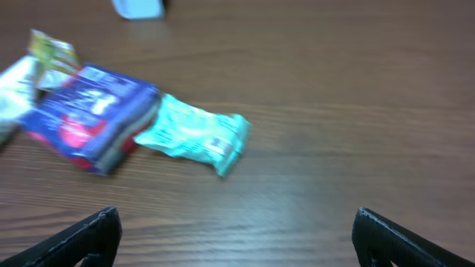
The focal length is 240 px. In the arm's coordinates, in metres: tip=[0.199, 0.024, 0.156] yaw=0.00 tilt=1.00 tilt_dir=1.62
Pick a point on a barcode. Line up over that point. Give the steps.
Barcode: pixel (91, 73)
Spot straight below the gripper: (248, 259)
Offset right in the picture ≈ -0.202 m
Offset up in the picture ≈ 0.215 m
Picture right, in the arm's axes = (cos(yaw), sin(yaw)) = (cos(0.00), sin(0.00)) = (1.000, 0.000)
Picture up, in the arm's axes = (-sin(yaw), cos(yaw)) = (0.000, 1.000)
Move = offset right × picture right + offset up × picture up = -0.202 × (1.000, 0.000) + 0.215 × (0.000, 1.000) = (-0.202, 0.215) m
Target = tip + move = (0.199, 0.024) + (-0.202, 0.215) = (-0.003, 0.239) m
Distance to move = √((-0.202)² + 0.215²) = 0.295 m
Lined up before moving (within 0.02 m)? 0.295 ≥ 0.02, so no
